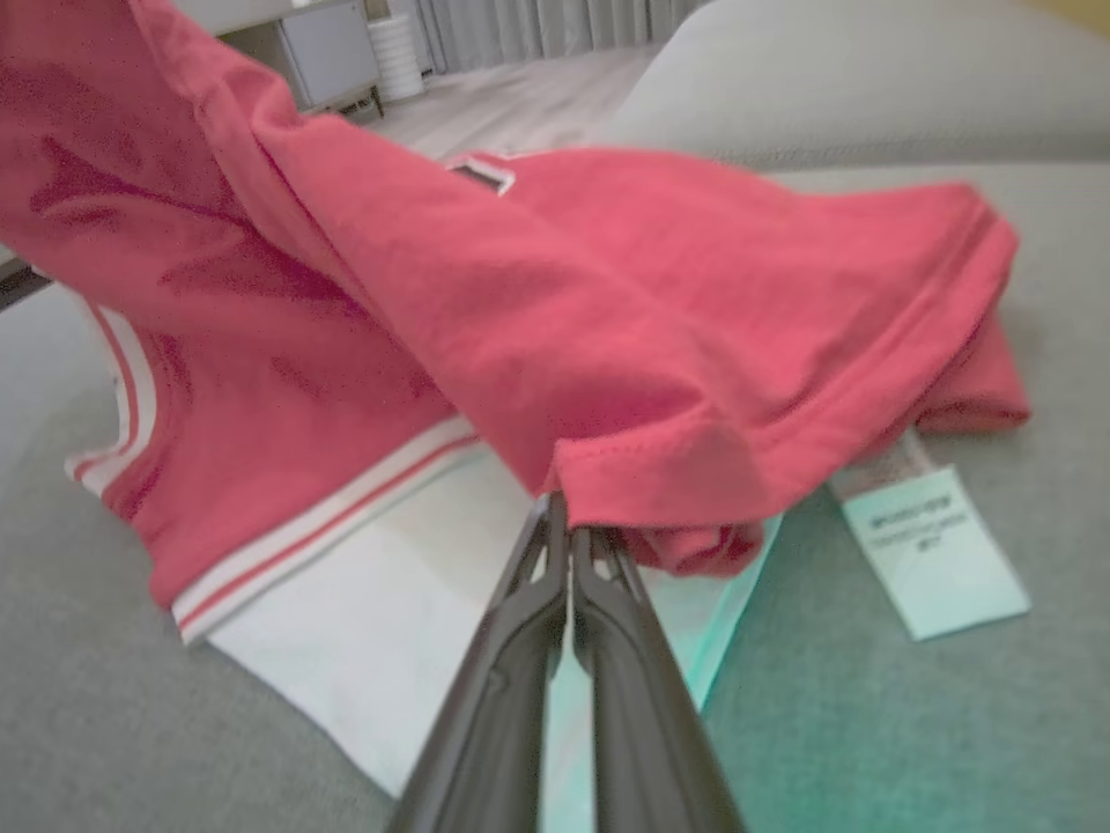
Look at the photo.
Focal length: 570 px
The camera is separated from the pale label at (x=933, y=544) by 12.6 centimetres.
